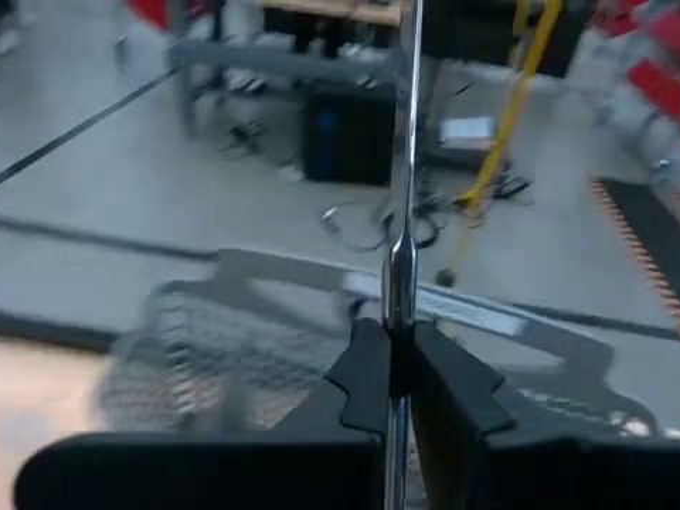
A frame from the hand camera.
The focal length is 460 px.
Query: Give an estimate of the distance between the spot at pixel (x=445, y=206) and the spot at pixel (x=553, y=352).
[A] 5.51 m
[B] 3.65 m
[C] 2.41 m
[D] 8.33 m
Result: C
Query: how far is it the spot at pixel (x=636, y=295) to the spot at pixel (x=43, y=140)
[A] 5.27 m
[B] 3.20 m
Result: B
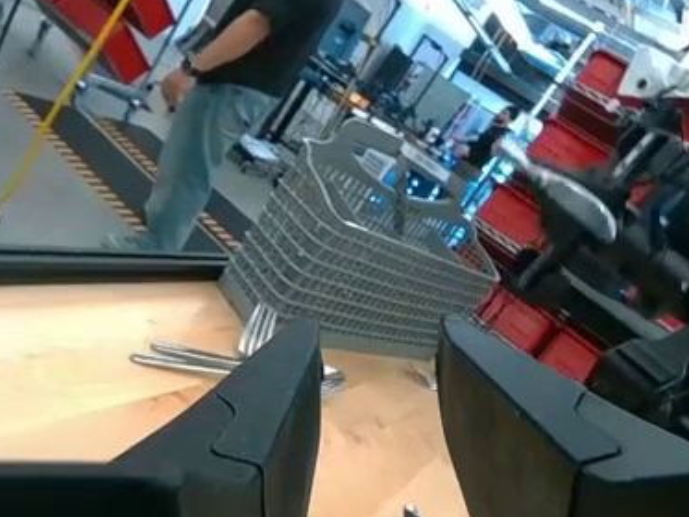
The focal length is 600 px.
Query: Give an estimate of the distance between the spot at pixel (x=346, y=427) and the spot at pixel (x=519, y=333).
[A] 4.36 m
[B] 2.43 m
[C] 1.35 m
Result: B
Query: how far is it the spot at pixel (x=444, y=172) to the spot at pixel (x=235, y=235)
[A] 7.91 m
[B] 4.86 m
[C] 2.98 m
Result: C
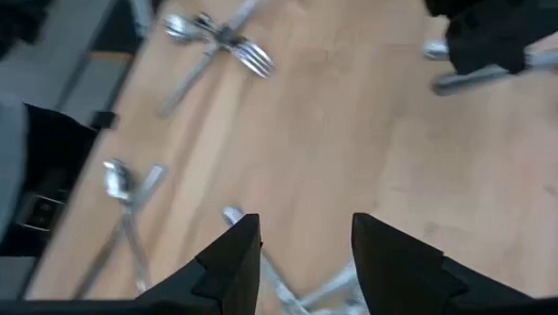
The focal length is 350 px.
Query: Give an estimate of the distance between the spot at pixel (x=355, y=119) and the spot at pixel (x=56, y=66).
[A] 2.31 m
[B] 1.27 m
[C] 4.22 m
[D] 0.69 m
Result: A
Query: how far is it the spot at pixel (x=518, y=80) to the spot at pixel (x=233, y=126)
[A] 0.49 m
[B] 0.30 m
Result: B
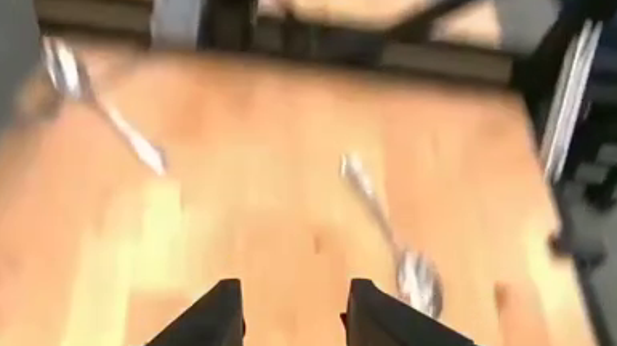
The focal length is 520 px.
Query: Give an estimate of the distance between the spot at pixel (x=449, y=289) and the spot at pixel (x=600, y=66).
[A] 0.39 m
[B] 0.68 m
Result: A
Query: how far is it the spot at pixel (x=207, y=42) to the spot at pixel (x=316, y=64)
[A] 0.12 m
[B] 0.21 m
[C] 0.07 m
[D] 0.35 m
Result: A
